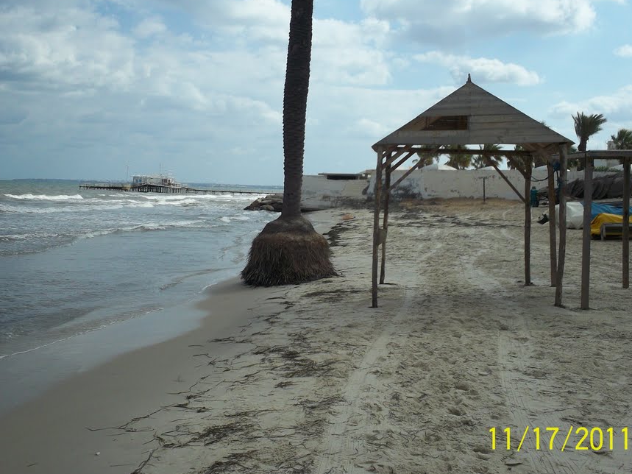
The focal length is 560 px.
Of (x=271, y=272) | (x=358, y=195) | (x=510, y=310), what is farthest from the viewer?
(x=358, y=195)

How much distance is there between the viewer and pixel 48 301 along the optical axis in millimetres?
9527

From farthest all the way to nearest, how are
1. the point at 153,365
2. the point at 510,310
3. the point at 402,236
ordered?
the point at 402,236, the point at 510,310, the point at 153,365

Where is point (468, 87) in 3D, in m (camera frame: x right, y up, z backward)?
(2.08, 2.05, -7.77)

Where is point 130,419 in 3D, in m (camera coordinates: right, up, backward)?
(-1.47, -1.44, -4.43)

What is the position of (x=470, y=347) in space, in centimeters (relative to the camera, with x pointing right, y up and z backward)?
(159, -114, -592)

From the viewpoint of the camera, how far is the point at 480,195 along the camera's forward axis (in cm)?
3198

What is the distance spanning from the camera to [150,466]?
359cm

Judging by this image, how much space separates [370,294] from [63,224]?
70.3 feet

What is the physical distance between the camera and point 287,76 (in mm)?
11730

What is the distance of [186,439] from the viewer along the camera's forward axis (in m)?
3.94

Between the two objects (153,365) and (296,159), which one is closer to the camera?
(153,365)

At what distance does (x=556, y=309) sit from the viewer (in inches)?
301

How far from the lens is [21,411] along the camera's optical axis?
191 inches

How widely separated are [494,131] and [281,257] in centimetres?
485

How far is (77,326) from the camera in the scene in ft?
26.2

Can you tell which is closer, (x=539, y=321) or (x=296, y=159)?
(x=539, y=321)

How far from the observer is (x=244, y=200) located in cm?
6876

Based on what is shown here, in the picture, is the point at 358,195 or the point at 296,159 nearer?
the point at 296,159

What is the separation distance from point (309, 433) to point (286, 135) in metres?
8.75

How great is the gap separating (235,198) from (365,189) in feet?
145

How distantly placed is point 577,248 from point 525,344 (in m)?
9.41

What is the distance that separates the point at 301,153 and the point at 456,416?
337 inches
